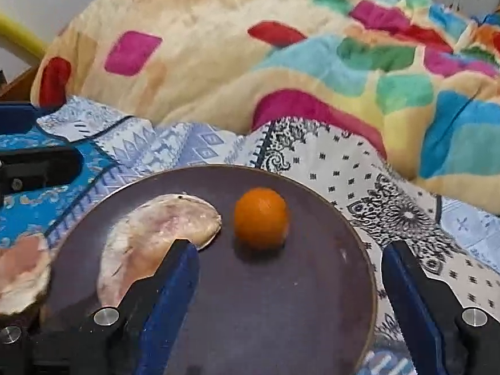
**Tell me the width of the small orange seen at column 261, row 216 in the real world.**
3.4 cm

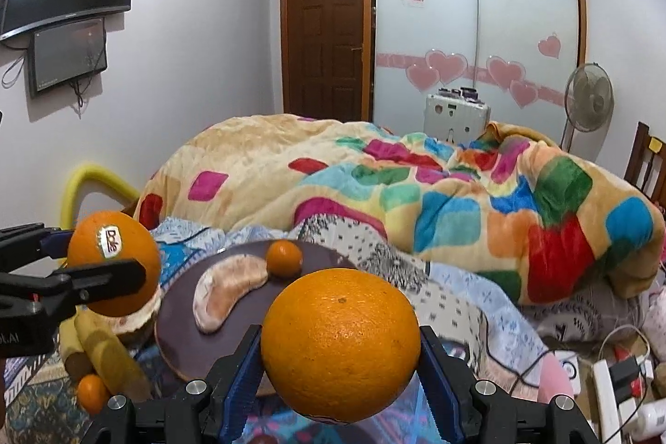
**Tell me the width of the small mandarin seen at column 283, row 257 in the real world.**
3.8 cm

